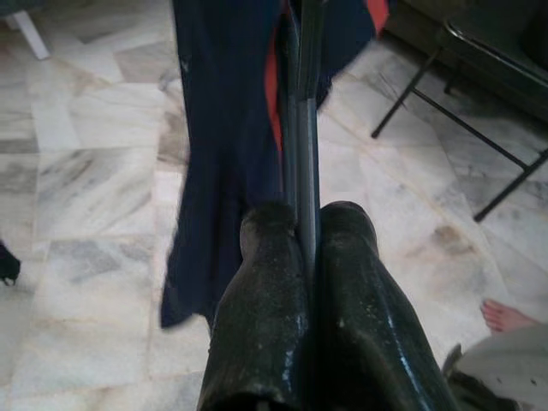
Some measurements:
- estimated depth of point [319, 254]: 8 cm
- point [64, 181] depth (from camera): 93 cm
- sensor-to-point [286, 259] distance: 7 cm
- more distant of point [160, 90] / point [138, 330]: point [160, 90]
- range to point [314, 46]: 8 cm
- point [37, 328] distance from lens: 73 cm
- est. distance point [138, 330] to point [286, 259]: 79 cm
